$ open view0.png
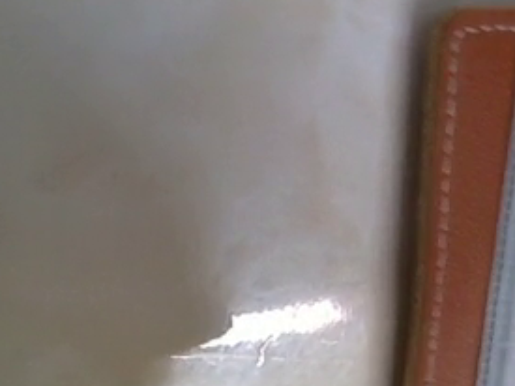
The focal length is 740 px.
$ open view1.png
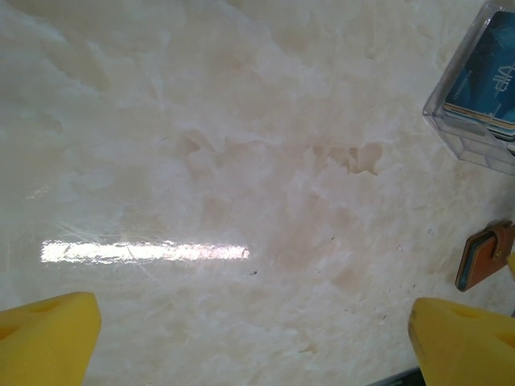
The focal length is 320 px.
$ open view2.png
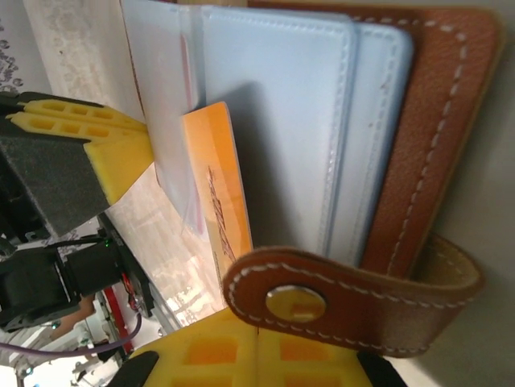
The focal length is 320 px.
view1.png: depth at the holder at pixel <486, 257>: 43.2 cm
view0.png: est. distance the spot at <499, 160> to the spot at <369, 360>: 3.9 cm
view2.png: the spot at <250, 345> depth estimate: 6.6 cm
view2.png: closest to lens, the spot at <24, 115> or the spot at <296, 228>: the spot at <296, 228>
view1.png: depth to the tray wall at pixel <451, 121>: 27.3 cm
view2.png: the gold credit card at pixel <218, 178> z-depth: 9.5 cm
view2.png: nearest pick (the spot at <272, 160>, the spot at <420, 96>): the spot at <420, 96>
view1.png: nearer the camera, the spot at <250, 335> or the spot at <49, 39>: the spot at <49, 39>
